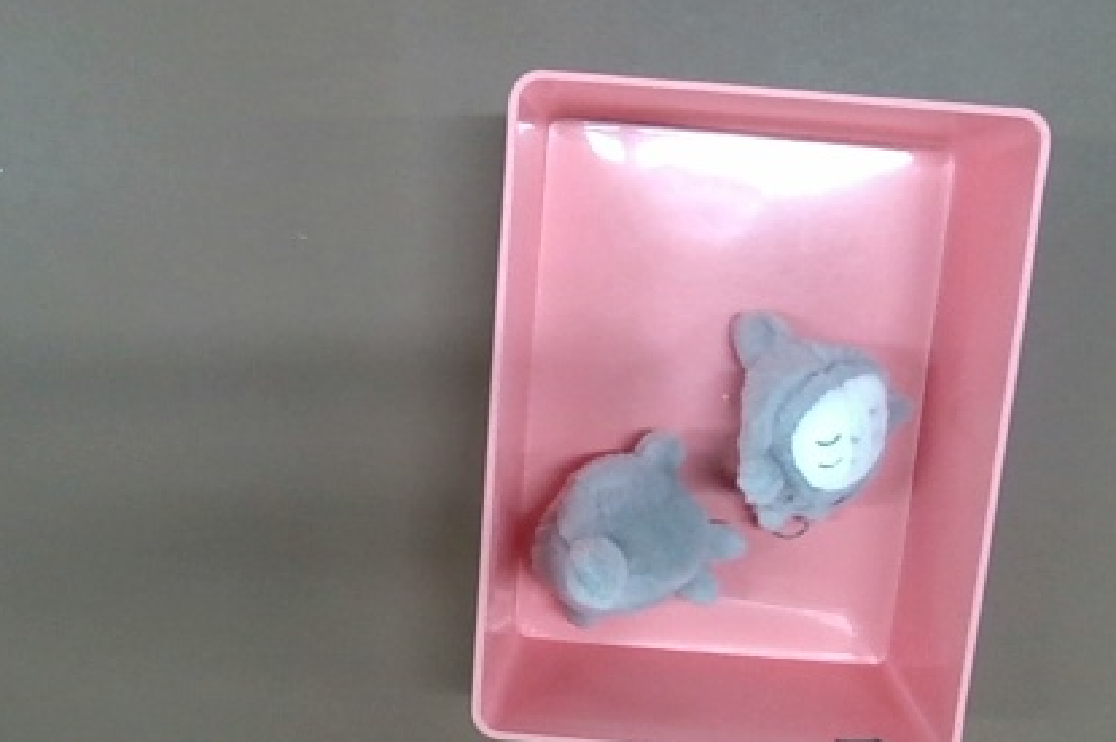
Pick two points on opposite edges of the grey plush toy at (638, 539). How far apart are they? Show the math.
Physical size ≈ 8.7 cm
Edges: (558, 591), (696, 502)
Apparent size = sqrt((696 - 558)^2 + (591 - 502)^2) = 164 px
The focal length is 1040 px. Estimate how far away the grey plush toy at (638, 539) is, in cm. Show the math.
Distance from the camera = focal length * physical size / apparent size = 1040 * 8.7 / 164 = 55.2 cm
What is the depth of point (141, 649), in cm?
61.7
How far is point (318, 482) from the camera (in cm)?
59.5
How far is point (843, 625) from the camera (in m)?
0.603
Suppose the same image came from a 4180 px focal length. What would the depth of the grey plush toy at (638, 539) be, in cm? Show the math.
Distance from the camera = focal length * physical size / apparent size = 4180 * 8.7 / 164 = 221.7 cm
